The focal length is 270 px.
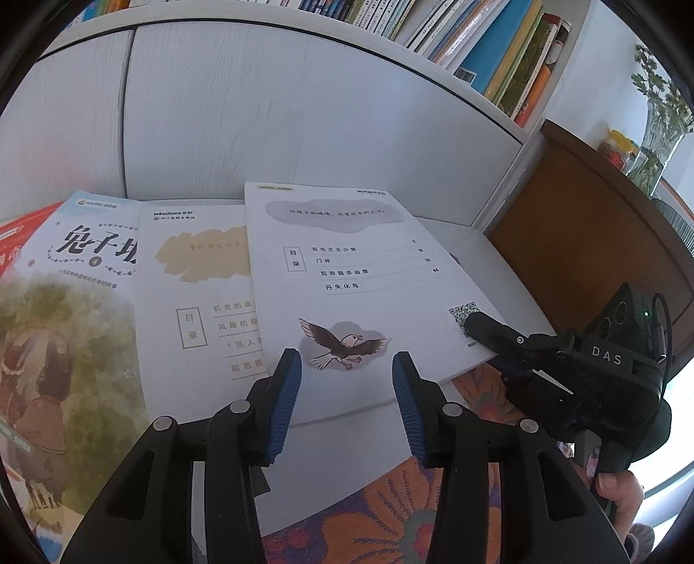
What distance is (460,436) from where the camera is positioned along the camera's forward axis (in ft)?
0.205

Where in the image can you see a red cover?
(17, 234)

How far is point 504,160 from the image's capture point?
310 millimetres

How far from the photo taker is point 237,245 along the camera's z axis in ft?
0.576

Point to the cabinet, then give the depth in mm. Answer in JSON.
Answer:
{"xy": [303, 113], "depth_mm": 201}

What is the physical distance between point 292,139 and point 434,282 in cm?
18.1

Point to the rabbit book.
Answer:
(70,329)

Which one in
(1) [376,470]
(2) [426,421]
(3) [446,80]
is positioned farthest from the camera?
(3) [446,80]

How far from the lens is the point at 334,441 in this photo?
0.109 m

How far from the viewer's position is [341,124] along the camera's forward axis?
0.726ft

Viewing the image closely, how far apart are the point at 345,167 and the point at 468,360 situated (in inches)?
8.64

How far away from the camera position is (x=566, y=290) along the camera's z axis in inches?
11.04

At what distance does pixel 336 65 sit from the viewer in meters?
0.171

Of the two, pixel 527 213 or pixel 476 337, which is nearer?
pixel 476 337

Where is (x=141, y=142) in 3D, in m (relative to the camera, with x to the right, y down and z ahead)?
(-0.181, -0.131, 0.158)

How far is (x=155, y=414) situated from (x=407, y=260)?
0.200 m

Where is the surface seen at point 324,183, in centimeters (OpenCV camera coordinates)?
(-2.1, -11.3, 26.9)

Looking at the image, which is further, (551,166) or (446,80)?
(551,166)

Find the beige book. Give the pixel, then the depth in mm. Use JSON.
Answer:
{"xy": [195, 303], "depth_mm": 131}

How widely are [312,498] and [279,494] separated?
0.015 meters

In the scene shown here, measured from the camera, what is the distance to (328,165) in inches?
9.96

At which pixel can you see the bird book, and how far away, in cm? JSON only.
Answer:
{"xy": [347, 277], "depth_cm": 18.2}
